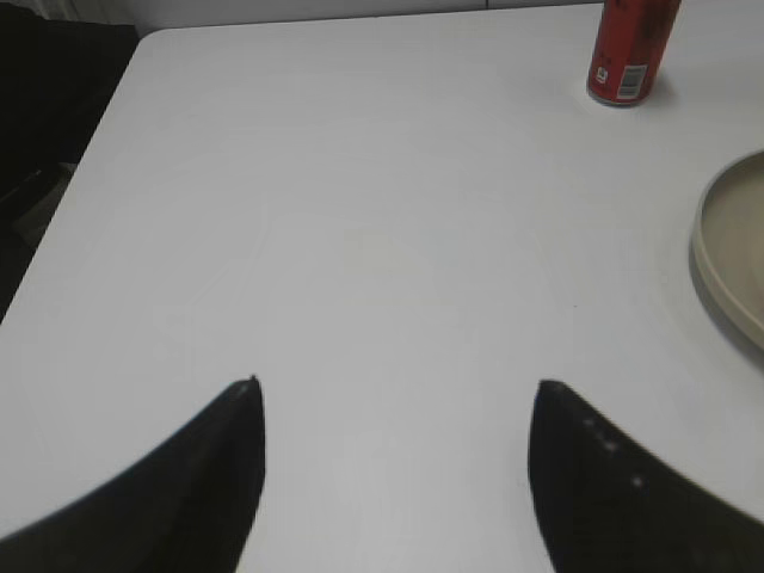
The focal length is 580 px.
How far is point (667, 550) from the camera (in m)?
0.067
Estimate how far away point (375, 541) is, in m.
0.311
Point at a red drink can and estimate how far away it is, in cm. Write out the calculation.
Location: (629, 50)
Edges: (596, 42), (661, 57)
Size in the image = sqrt((661 - 596)^2 + (57 - 42)^2) = 67 px
Physical size ≈ 5.5 cm
Distance = focal length * physical size / size in the image = 580 * 5.5 / 67 = 47.6 cm
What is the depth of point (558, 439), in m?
0.103
